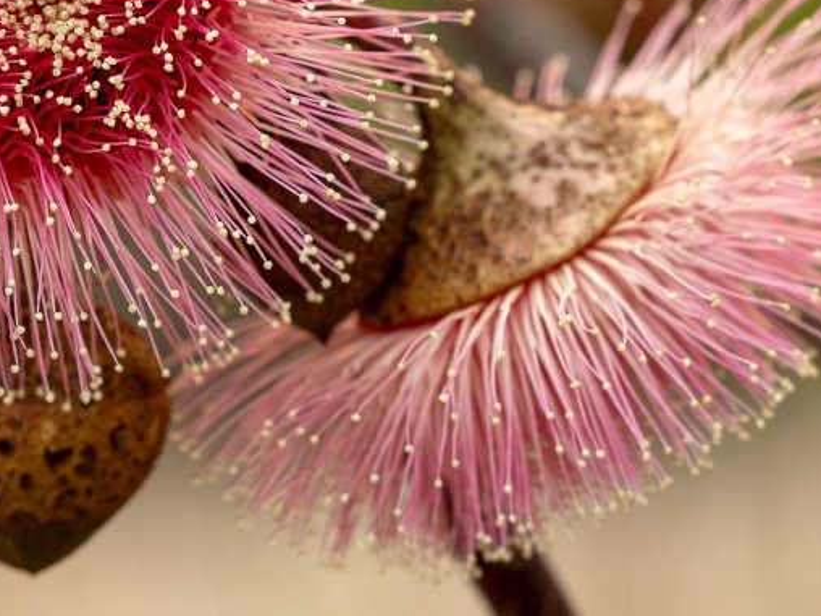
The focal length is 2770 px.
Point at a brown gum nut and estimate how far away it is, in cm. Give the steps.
Position in the image: (516, 191)
Endpoints: (364, 314), (645, 101)
Apparent size = sqrt((645 - 364)^2 + (314 - 101)^2) = 353 px
Physical size ≈ 2.9 cm
Depth = focal length * physical size / apparent size = 2770 * 2.9 / 353 = 22.8 cm
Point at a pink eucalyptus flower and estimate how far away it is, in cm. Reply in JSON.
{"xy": [600, 309], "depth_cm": 22.5}
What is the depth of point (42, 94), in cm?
21.2
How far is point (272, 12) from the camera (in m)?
0.216
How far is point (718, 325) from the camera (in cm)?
22.3
